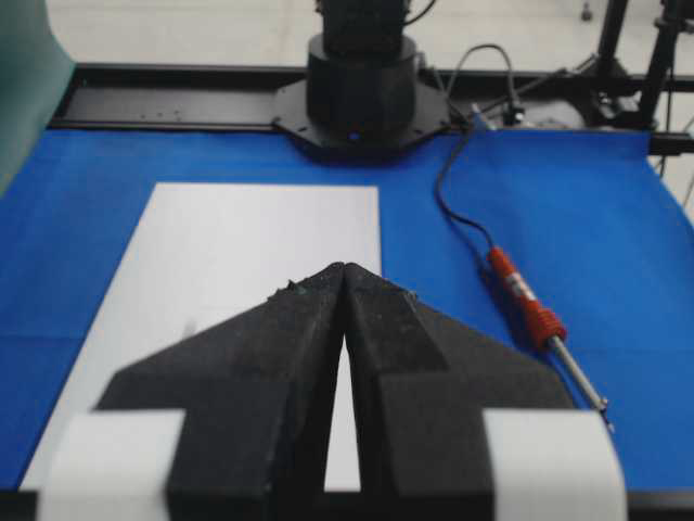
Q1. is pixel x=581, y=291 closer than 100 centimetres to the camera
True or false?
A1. True

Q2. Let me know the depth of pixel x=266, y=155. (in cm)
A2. 75.8 centimetres

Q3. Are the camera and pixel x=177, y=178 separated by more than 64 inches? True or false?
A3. False

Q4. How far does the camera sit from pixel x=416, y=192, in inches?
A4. 27.2 inches

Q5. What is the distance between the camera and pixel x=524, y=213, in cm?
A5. 66.9 centimetres

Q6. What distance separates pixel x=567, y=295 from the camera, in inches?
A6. 22.3 inches

